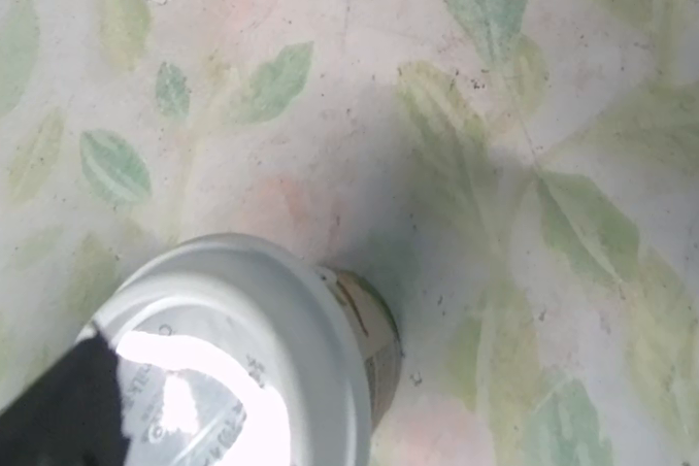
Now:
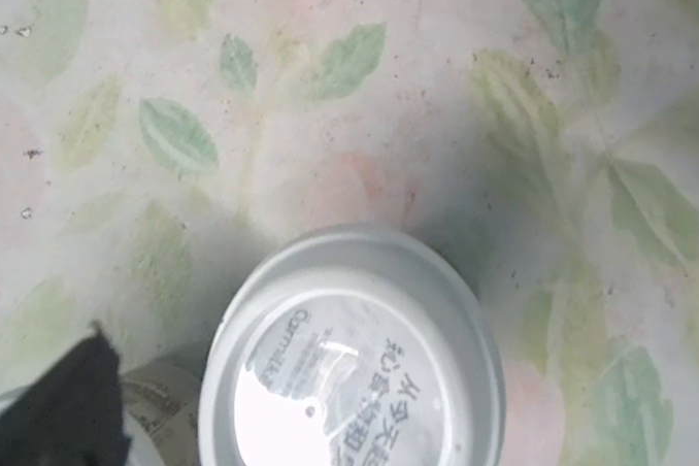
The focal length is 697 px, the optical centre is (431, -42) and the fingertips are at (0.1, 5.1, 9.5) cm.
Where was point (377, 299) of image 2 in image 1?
[230, 309]
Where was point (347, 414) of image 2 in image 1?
[201, 437]
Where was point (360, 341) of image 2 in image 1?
[218, 356]
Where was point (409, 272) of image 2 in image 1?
[268, 282]
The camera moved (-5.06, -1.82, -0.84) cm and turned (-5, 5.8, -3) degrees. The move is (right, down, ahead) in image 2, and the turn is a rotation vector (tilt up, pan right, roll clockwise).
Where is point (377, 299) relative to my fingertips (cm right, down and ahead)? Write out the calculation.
Same point in image 1: (230, 309)
Lens distortion: small
Corrected for the turn = (230, 309) rotated by (5, -5.8, 3) degrees = (144, 234)
Parallax in x = 144 - 377 = -233 px
Pixels from centre = 144 - 431 = -287 px
Depth = (focal length * move right - pixels from centre * move ahead) / parallax = (697 * (-5.06) - (-287) * (-0.84)) / (-233) = (-3526.82 - 241.08) / (-233) = -3767.9 / (-233) = 16.2 cm
Right of the camera: about -1.3 cm
Down from the camera: about 7.4 cm
Offset = (right, down, depth) - fingertips = (-1.3, 7.4, 16.2) - (0.1, 5.1, 9.5) = (-1.4, 2.3, 6.7) cm
Is that point where the fingertips would close? no
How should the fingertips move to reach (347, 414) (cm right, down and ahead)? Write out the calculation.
Same point in image 1: (201, 437)
Lens distortion: small
Corrected for the turn = (201, 437) rotated by (5, -5.8, 3) degrees = (111, 355)
Parallax in x = 111 - 347 = -236 px
Pixels from centre = 111 - 431 = -320 px
Depth = (focal length * move right - pixels from centre * move ahead) / parallax = (697 * (-5.06) - (-320) * (-0.84)) / (-236) = (-3526.82 - 268.8) / (-236) = -3795.62 / (-236) = 16.1 cm
Right of the camera: about -2.0 cm
Down from the camera: about 9.8 cm
Offset = (right, down, depth) - fingertips = (-2.0, 9.8, 16.1) - (0.1, 5.1, 9.5) = (-2.1, 4.7, 6.6) cm
Is that point where the fingertips would close? no
